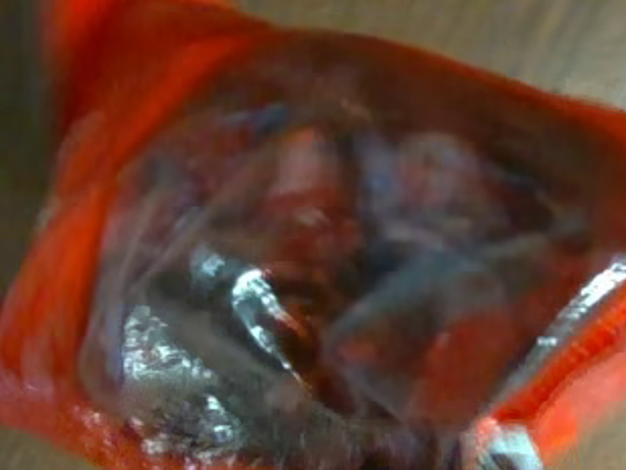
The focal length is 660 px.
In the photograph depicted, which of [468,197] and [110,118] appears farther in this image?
[110,118]

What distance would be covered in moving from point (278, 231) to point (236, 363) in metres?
0.02

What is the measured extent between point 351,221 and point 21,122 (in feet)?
0.29

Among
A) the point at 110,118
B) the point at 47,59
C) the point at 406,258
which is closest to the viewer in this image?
the point at 406,258

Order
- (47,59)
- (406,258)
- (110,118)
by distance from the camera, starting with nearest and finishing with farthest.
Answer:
(406,258), (110,118), (47,59)

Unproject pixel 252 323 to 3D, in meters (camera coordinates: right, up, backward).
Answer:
(-0.010, -0.015, -0.115)

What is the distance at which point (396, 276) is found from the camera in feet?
0.36

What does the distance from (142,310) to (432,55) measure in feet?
0.23

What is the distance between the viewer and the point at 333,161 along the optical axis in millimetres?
115

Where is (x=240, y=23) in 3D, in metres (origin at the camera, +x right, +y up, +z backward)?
(-0.014, 0.041, -0.134)

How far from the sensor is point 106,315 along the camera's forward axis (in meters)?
0.13

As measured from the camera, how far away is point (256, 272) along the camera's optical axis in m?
0.12

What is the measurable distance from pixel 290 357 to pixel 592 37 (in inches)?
4.21

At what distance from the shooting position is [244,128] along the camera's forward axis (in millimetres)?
120

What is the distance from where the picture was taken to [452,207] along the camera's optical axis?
0.11m

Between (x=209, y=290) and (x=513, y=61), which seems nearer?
(x=209, y=290)

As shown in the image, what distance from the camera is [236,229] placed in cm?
11.7

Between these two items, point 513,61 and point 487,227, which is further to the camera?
point 513,61

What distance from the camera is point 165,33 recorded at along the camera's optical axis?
5.44 inches

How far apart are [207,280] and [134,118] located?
3.6 cm

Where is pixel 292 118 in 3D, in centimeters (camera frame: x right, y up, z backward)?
(-0.3, 2.0, -11.8)

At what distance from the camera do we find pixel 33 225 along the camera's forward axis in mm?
165
